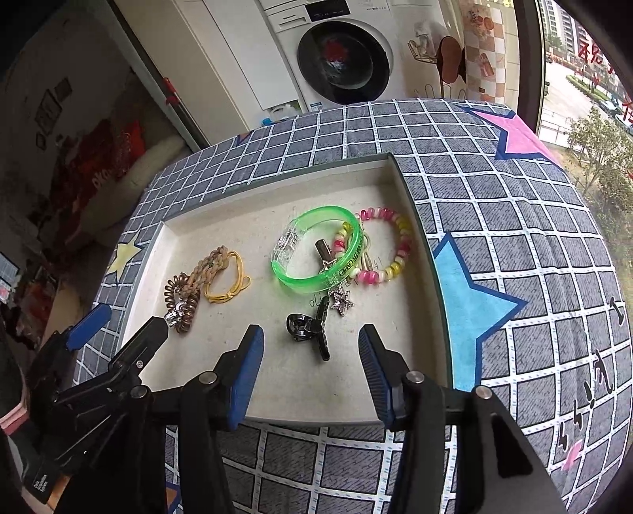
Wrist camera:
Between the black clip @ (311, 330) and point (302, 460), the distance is 9 centimeters.
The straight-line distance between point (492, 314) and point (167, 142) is 144 centimeters.
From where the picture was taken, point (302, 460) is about 13 centimeters away.
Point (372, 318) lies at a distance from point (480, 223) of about 13 centimeters.
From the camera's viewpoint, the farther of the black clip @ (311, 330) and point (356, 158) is point (356, 158).
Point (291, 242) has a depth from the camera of 21 centimeters.
